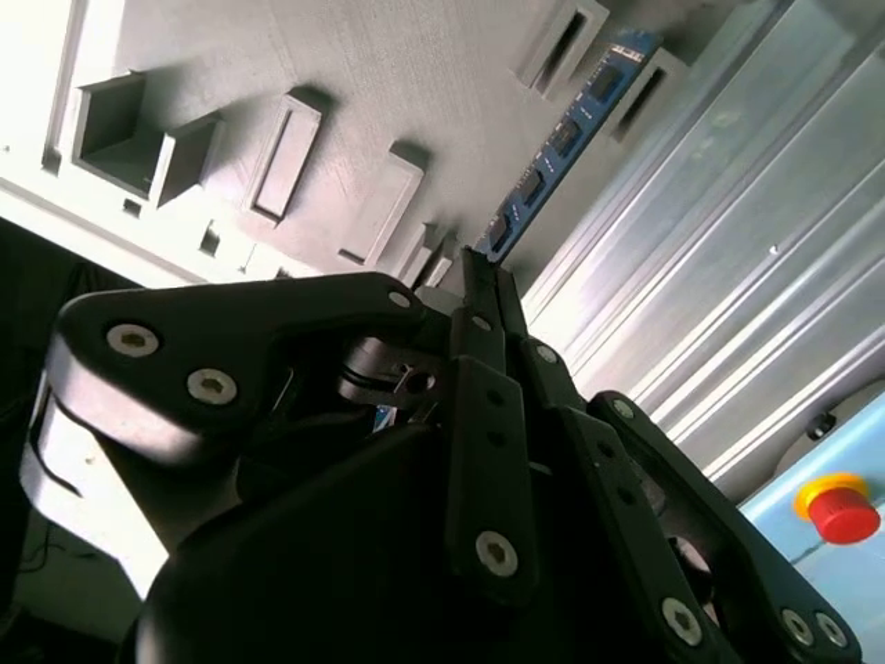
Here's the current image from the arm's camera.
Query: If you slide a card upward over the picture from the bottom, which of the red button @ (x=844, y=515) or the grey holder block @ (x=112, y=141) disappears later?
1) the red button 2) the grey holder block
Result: 2) the grey holder block
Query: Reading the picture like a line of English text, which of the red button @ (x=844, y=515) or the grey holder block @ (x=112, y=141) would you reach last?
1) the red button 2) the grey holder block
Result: 1) the red button
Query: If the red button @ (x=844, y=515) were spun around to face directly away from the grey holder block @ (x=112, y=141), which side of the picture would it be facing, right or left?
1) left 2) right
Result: 2) right
